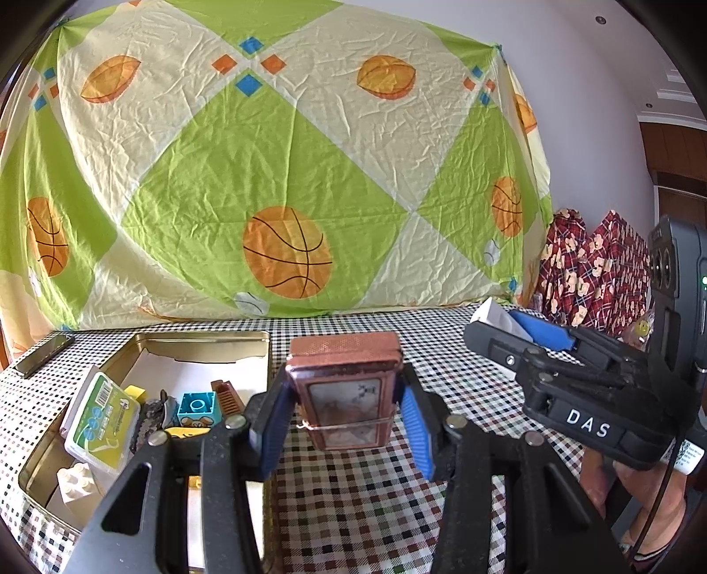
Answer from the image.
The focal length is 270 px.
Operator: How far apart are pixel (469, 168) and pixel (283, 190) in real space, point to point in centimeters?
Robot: 41.7 centimetres
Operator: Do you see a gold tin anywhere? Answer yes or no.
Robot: yes
